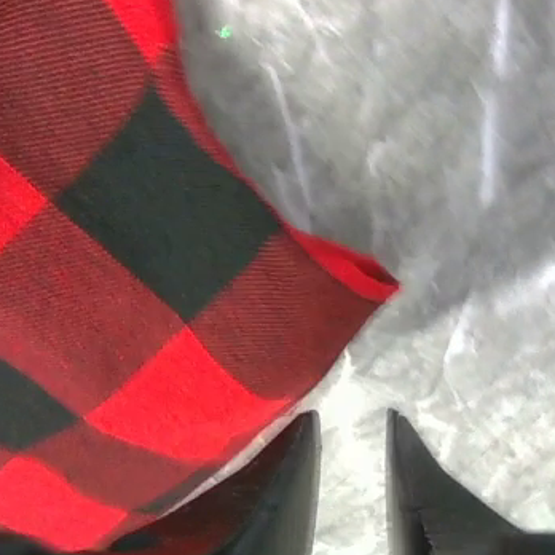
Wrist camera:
[request] Forward gap along the gripper's axis between gripper tips and the flannel near (85, 311)? Report lengths in cm. Number only.
[reply] 2.2
